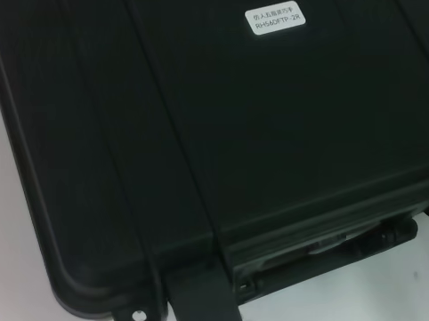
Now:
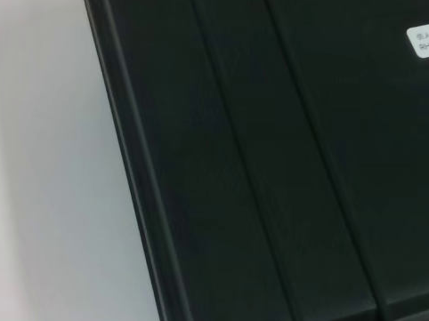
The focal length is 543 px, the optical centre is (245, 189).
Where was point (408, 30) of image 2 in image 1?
[246, 12]
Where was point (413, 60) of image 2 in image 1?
[250, 37]
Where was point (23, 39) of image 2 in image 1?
out of view
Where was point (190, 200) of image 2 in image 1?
[53, 161]
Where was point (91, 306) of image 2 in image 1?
[0, 288]
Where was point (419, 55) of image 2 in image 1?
[255, 33]
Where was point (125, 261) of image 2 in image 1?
[32, 246]
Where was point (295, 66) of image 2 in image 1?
[148, 45]
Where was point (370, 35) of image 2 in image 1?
[214, 17]
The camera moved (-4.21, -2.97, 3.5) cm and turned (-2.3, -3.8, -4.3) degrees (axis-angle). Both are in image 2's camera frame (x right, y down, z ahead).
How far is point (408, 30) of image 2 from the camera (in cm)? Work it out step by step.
In image 1: (246, 12)
Lens distortion: small
Corrected for the turn = (246, 12) rotated by (2.3, 3.8, 4.3) degrees = (297, -11)
Shift in x = 297 - 408 = -111 px
Pixels from centre = 297 - 245 = 52 px
Depth = (focal length * move right - pixels from centre * move ahead) / shift = (543 * (-4.21) - 52 * 3.5) / (-111) = (-2286.03 - 182) / (-111) = -2468.03 / (-111) = 22.2 cm
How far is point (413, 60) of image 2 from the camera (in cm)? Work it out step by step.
In image 1: (250, 37)
Lens distortion: small
Corrected for the turn = (250, 37) rotated by (2.3, 3.8, 4.3) degrees = (299, 15)
Shift in x = 299 - 413 = -114 px
Pixels from centre = 299 - 245 = 54 px
Depth = (focal length * move right - pixels from centre * move ahead) / shift = (543 * (-4.21) - 54 * 3.5) / (-114) = (-2286.03 - 189) / (-114) = -2475.03 / (-114) = 21.7 cm
